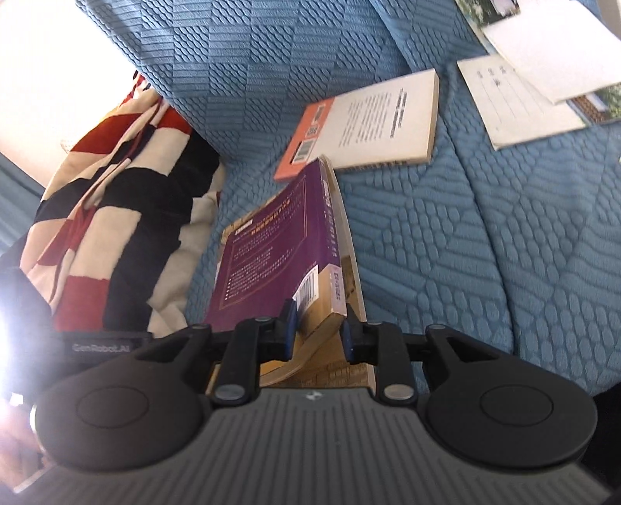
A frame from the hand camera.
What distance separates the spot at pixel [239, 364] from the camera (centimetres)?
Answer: 6.7cm
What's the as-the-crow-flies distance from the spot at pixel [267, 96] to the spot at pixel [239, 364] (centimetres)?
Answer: 41.6cm
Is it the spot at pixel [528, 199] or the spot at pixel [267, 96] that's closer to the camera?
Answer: the spot at pixel [528, 199]
